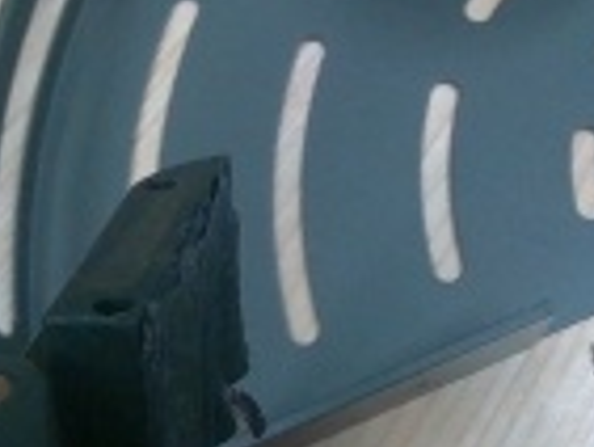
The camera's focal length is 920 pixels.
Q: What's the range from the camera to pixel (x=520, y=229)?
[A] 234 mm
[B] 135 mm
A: [A] 234 mm
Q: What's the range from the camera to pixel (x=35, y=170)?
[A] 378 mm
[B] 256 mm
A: [B] 256 mm
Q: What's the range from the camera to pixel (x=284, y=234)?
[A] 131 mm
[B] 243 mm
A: [B] 243 mm
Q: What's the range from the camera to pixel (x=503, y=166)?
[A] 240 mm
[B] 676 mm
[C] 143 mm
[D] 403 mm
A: [A] 240 mm
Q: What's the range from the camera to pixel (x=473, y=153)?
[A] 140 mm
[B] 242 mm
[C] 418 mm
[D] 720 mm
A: [B] 242 mm
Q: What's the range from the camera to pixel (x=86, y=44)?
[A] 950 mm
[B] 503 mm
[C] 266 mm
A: [C] 266 mm
